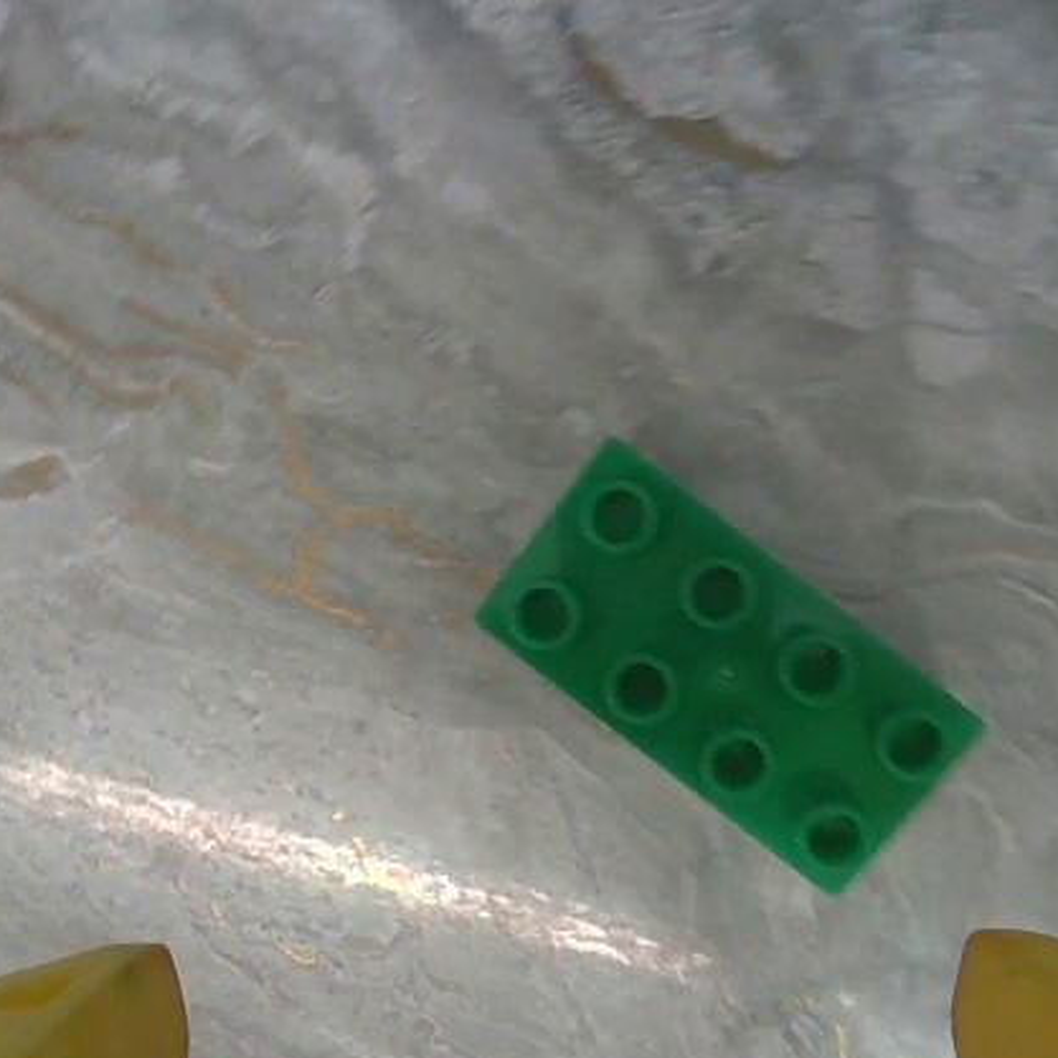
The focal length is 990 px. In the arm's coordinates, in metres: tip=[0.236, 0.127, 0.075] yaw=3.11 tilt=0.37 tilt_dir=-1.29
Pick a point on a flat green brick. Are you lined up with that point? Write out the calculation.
Flat green brick: pixel (726, 663)
Going straight down, the gripper lands at: (614, 796)
Gap right in the image: about 0.016 m
Gap up in the image: about 0.025 m
Image right, in the arm's axes = (cos(yaw), sin(yaw)) = (cos(3.11), sin(3.11)) = (-1.000, 0.032)
Image up, in the arm's axes = (-sin(yaw), cos(yaw)) = (-0.032, -1.000)
Move = gap right * image right + gap up * image up = 0.016 * (-1.000, 0.032) + 0.025 * (-0.032, -1.000) = (-0.017, -0.024) m
Goal = tip + move = (0.236, 0.127) + (-0.017, -0.024) = (0.219, 0.103) m
Length of the move = sqrt((-0.017)^2 + (-0.024)^2) = 0.029 m
Lined up (within 0.02 m)? 0.029 >= 0.02, so no
